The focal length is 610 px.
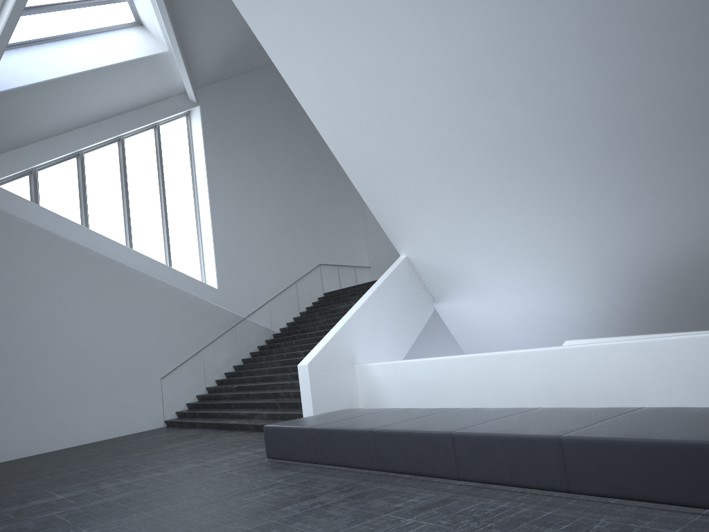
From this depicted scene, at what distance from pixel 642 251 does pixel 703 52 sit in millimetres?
4476

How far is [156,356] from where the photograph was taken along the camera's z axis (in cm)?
1645

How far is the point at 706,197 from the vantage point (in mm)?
9228

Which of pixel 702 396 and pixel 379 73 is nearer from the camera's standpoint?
pixel 702 396

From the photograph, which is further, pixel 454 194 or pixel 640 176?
pixel 454 194

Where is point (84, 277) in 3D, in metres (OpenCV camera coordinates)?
(-6.67, 0.28, 15.16)

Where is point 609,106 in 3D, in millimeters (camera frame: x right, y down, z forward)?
(3656, -2287, 8797)

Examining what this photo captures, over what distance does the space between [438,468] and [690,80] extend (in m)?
5.83

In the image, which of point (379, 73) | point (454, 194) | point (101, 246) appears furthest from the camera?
point (101, 246)

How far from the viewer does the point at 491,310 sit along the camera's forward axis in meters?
16.6

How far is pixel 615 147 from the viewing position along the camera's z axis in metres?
9.40

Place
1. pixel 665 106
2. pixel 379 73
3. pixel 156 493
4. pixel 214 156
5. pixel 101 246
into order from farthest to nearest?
pixel 214 156
pixel 101 246
pixel 379 73
pixel 665 106
pixel 156 493

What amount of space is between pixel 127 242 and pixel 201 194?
312cm

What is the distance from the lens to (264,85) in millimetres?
22207

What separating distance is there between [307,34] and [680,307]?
876cm

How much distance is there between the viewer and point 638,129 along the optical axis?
887 cm

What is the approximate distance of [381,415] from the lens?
7.80 meters

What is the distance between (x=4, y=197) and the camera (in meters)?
13.9

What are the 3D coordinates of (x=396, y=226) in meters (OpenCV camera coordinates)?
(1.05, -1.00, 15.45)

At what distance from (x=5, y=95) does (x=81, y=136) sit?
3.20 meters

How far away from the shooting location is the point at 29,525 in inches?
263

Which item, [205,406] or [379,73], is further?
[205,406]

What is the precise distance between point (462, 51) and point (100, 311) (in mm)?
10909
